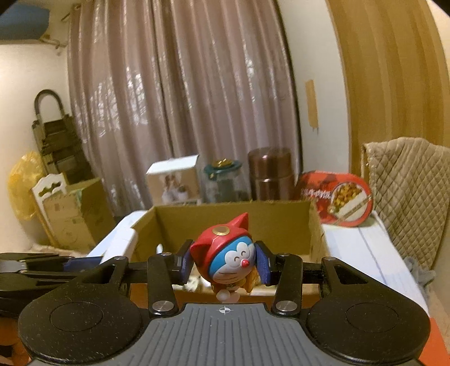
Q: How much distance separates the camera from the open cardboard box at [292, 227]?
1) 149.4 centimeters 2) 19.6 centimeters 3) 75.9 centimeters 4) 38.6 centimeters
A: 4
